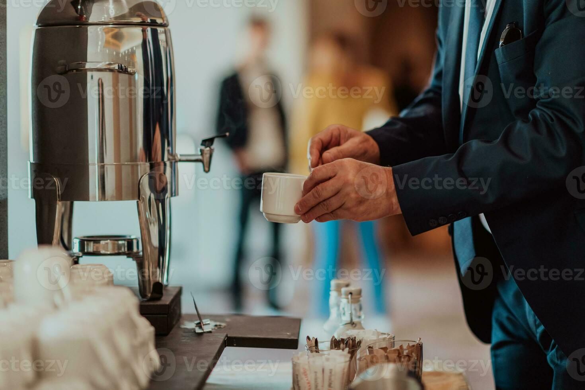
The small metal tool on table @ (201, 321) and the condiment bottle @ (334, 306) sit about 0.3 m from each other.
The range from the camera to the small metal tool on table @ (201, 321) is 1.7 m.
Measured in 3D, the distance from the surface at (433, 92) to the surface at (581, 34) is 0.6 m.
